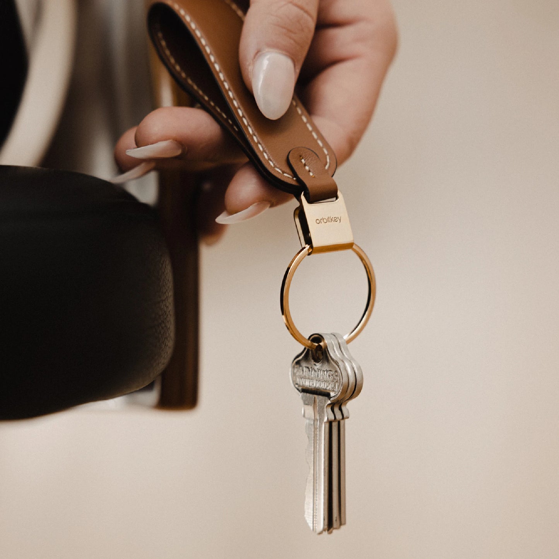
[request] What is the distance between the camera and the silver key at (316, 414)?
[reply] That's 22.6 cm.
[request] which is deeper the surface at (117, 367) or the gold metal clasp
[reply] Looks like the gold metal clasp.
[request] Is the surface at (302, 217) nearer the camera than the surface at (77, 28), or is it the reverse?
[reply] That's the surface at (302, 217).
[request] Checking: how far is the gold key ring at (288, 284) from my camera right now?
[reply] Roughly 22.1 cm.
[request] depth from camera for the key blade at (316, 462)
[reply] It's roughly 22.4 cm from the lens.
